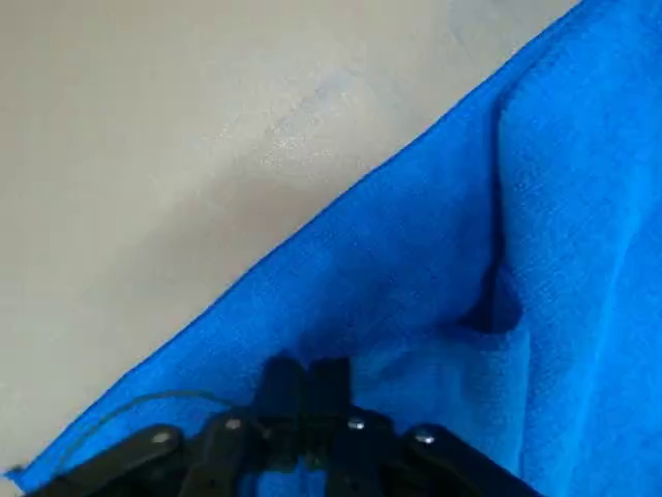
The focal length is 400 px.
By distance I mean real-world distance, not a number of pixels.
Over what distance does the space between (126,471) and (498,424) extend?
5.01 inches

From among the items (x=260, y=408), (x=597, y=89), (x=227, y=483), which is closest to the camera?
(x=227, y=483)

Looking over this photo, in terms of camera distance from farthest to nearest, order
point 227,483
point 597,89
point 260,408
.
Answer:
point 597,89, point 260,408, point 227,483

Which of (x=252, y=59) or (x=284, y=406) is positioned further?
(x=252, y=59)

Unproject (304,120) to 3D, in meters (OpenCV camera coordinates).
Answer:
(-0.012, -0.053, 0.162)

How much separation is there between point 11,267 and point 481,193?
0.646 ft

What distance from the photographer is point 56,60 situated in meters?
0.16

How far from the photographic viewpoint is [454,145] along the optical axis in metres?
0.16

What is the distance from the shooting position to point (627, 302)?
0.553 ft

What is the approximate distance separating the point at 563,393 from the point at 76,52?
0.23 m

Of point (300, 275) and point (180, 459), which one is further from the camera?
point (300, 275)

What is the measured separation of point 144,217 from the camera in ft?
0.54

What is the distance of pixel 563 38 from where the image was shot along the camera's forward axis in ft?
0.50

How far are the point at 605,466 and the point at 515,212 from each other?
12.7cm

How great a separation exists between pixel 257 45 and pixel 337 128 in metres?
0.04

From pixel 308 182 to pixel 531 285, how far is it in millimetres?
96

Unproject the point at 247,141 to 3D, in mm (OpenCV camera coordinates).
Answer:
(-35, -45, 162)

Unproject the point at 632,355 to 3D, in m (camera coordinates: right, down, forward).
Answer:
(0.130, 0.045, 0.173)

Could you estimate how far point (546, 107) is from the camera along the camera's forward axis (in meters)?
0.15

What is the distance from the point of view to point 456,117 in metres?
0.16

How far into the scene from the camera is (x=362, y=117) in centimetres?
16.2

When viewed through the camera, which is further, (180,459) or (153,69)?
(153,69)

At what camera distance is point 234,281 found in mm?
169
